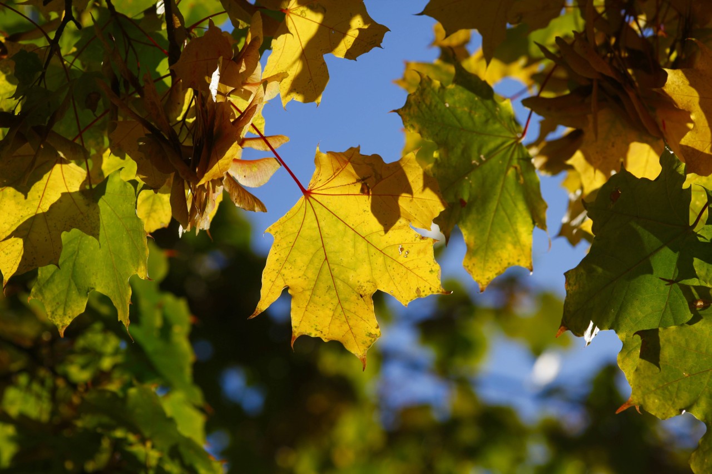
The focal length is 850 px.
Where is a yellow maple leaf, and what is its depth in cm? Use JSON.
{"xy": [352, 246], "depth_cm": 45.9}
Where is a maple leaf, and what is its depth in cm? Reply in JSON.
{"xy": [480, 172], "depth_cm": 50.6}
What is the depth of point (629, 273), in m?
0.399
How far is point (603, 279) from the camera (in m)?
0.400
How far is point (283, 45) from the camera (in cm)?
42.5
